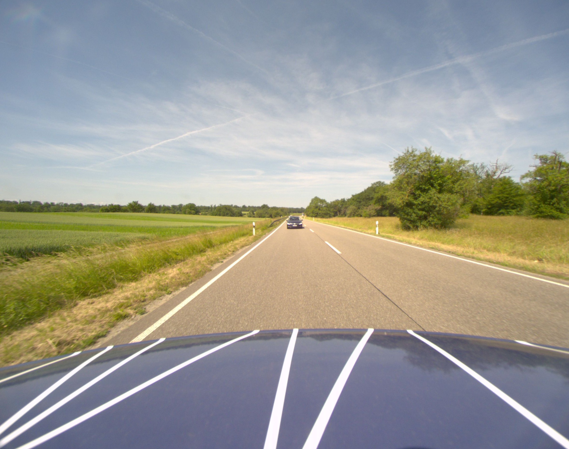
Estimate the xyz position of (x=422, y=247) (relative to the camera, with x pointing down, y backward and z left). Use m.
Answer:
(1.11, -10.39, -6.68)

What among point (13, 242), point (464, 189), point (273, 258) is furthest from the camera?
point (464, 189)

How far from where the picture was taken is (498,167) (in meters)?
67.4

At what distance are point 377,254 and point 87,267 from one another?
9304mm

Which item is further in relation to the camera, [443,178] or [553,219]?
[553,219]

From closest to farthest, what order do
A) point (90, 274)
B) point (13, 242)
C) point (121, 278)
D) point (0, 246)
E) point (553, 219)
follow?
point (90, 274), point (121, 278), point (0, 246), point (13, 242), point (553, 219)

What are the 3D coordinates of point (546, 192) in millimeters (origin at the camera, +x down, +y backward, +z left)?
(-4159, -26720, -33890)

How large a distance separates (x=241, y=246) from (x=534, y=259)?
11.9 metres

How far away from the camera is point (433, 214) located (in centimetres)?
1990

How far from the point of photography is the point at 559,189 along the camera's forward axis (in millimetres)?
26089

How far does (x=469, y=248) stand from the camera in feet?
32.1

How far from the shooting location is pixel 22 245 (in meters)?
13.4

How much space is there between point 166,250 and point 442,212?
22810 mm

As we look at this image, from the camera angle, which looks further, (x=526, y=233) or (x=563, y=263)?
(x=526, y=233)

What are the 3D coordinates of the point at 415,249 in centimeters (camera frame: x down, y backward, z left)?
(117, -1020, -623)

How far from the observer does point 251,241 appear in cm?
1443

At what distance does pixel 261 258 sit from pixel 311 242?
17.3 ft

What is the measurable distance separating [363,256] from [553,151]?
1454 inches

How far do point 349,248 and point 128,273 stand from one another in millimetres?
8511

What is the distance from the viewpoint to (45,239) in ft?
56.5

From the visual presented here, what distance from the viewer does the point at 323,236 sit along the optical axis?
54.4 ft

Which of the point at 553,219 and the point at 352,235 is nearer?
the point at 352,235

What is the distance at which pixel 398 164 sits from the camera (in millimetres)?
20986
